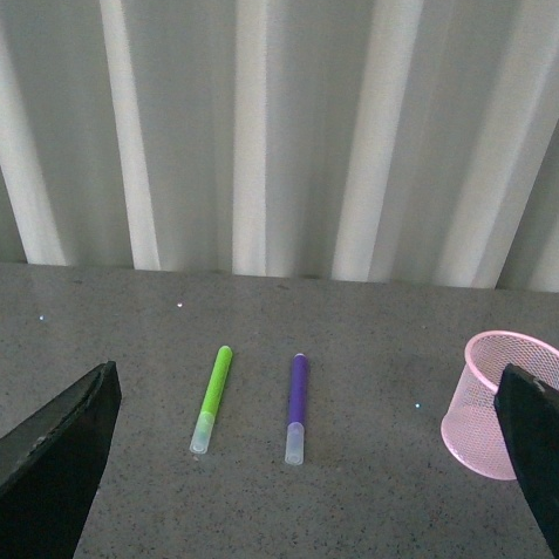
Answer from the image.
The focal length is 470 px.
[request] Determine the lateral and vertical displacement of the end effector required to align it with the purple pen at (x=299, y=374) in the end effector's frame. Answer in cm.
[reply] 3.2 centimeters right, 25.8 centimeters down
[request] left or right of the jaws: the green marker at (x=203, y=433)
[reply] left
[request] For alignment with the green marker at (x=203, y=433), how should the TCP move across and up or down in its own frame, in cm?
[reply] 6.0 centimeters left, 25.8 centimeters down
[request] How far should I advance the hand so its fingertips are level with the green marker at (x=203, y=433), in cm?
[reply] around 22.0 centimeters
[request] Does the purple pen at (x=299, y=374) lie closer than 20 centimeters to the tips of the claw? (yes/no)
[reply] no
